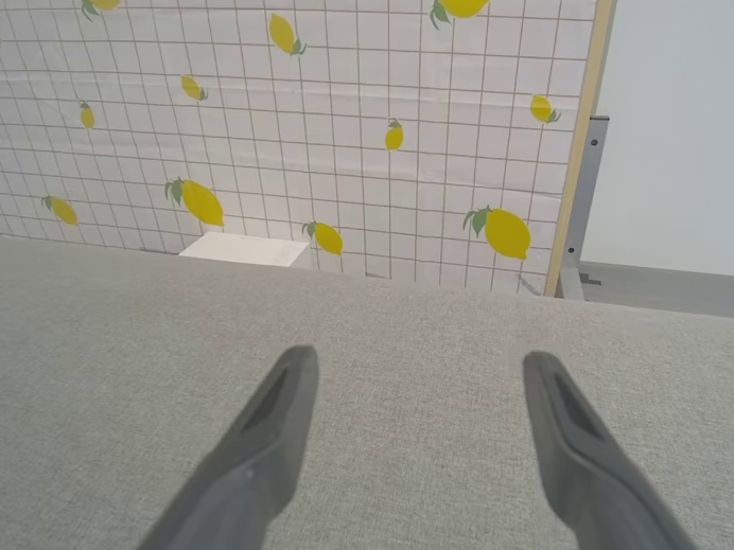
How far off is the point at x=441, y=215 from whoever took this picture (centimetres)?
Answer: 92.9 cm
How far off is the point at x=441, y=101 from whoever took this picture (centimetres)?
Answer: 83.9 cm
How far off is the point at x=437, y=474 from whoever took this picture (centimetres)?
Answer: 26.1 cm
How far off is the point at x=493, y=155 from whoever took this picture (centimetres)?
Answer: 85.6 cm
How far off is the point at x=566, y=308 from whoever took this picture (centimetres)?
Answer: 41.1 cm
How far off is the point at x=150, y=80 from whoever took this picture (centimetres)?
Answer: 95.7 cm
